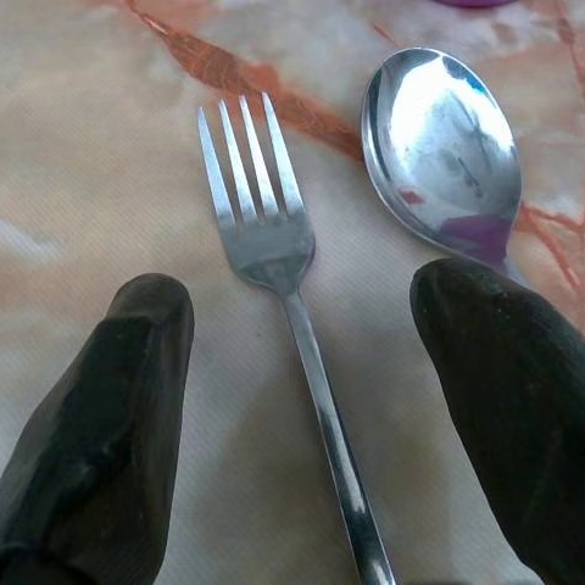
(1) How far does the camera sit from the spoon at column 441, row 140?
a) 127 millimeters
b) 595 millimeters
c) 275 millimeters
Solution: a) 127 millimeters
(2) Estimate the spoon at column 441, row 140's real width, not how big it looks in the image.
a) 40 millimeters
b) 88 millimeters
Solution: a) 40 millimeters
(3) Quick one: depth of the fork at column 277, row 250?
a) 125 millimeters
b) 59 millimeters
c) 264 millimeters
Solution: a) 125 millimeters
